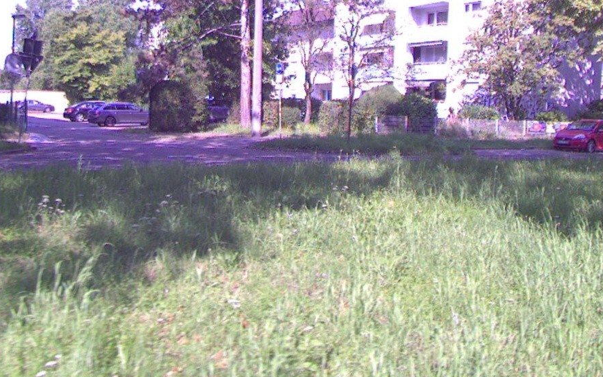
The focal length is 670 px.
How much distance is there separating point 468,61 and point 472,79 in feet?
23.7

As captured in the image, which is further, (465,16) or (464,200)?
(465,16)

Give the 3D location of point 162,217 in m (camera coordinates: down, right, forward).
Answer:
(0.23, -1.19, 5.66)

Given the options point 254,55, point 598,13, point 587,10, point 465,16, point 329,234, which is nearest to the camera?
point 329,234

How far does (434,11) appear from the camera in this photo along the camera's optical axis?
173 ft

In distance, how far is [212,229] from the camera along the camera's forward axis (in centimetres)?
579

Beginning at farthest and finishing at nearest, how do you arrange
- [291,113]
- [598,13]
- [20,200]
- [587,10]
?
[598,13]
[587,10]
[291,113]
[20,200]

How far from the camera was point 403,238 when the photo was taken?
5.39 metres

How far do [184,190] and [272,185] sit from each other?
1.44 m

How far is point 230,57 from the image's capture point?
111ft

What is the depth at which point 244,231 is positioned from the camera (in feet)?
19.3

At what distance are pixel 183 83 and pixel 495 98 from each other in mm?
20578

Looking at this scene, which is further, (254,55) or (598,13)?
(598,13)

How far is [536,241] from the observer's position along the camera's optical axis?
535 centimetres

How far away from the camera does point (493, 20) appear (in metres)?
38.9

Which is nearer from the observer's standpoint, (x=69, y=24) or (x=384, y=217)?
(x=384, y=217)

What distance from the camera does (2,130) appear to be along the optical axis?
74.3ft

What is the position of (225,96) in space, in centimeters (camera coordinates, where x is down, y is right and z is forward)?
(-474, -412, 3537)

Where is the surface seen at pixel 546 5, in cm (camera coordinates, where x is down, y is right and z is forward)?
(-1060, 1463, 4070)

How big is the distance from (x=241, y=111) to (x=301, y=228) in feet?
86.9

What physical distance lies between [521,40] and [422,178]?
33512 mm

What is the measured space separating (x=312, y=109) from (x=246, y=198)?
1191 inches

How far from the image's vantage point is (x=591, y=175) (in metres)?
10.7
